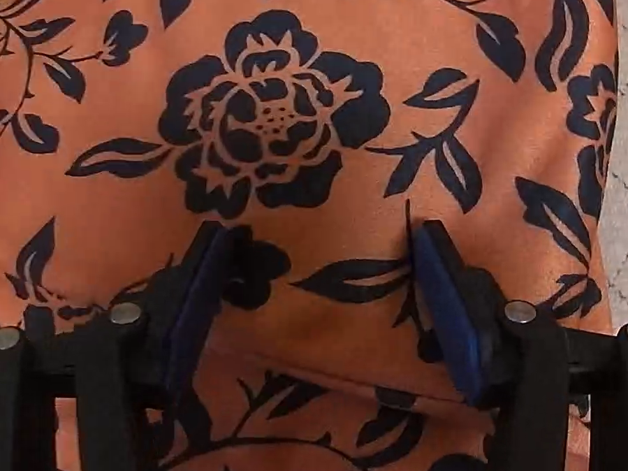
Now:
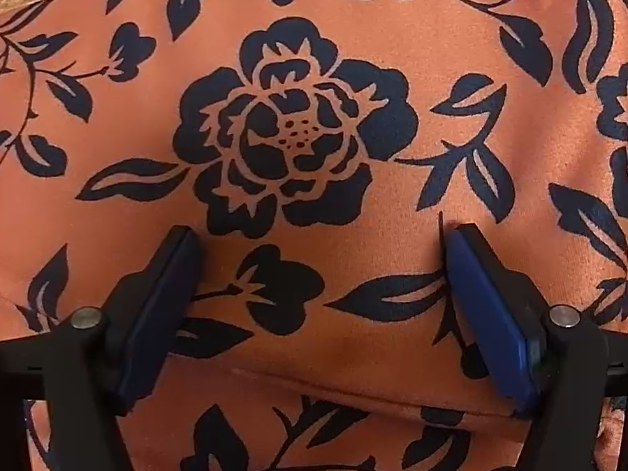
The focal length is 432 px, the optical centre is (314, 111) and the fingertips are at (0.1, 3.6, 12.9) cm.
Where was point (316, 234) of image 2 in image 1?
[286, 216]
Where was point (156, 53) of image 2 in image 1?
[147, 40]
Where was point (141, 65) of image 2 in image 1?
[133, 51]
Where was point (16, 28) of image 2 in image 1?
[17, 12]
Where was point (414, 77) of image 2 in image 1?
[390, 70]
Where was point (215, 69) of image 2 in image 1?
[201, 57]
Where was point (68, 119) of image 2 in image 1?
[62, 100]
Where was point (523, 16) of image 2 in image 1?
[500, 14]
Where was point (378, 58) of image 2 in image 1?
[356, 51]
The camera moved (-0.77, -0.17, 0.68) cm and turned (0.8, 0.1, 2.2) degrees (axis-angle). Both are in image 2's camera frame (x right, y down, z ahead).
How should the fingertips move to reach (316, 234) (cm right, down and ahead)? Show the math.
Match in image 1: (286, 216)
Lens distortion: small
Without the rotation = (286, 216) rotated by (-0.8, -0.1, -2.2) degrees = (289, 223)
Shift in x = 289 - 316 = -27 px
Pixels from centre = 289 - 314 = -25 px
Depth = (focal length * move right - pixels from centre * move ahead) / shift = (432 * (-0.77) - (-25) * 0.68) / (-27) = (-332.64 - (-17)) / (-27) = -315.64 / (-27) = 11.7 cm
Right of the camera = (x - centre x) * depth / focal length = (316 - 314) * 11.7 / 432 = 0.1 cm
Down from the camera = (y - centre y) * depth / focal length = (234 - 111) * 11.7 / 432 = 3.3 cm
From the fingertips = (right, down, depth) - fingertips = (0.1, 3.3, 11.7) - (0.1, 3.6, 12.9) = (0.0, -0.3, -1.2) cm
If I closed now, would that point be between the fingertips? yes
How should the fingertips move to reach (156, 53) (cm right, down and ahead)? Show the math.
Match in image 1: (147, 40)
Lens distortion: too large to triangulate
Estimated depth: about 15.3 cm
Right of the camera: about -5.9 cm
Down from the camera: about -2.2 cm
From the fingertips = (right, down, depth) - fingertips = (-5.9, -2.2, 15.3) - (0.1, 3.6, 12.9) = (-6.0, -5.8, 2.4) cm
If I closed now, would that point be between the fingertips? no
